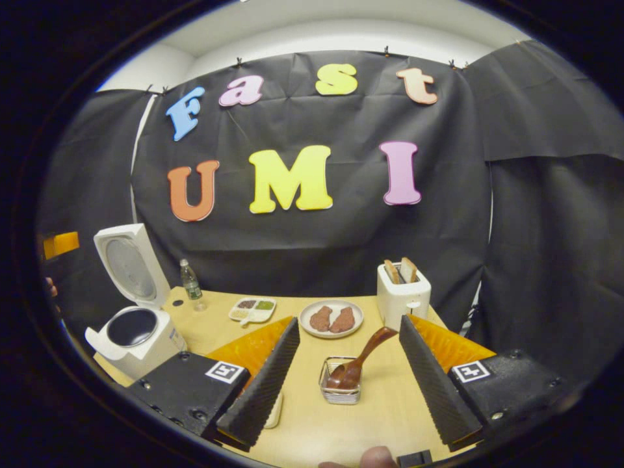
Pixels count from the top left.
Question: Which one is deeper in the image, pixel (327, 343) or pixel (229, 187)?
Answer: Pixel (229, 187) is the farther one.

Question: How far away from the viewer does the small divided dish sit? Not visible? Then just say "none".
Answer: The depth is 710 millimeters.

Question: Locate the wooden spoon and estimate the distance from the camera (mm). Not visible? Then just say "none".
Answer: (361, 361), 313 millimeters

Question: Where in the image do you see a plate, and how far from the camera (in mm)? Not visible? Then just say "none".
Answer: (332, 320), 616 millimeters

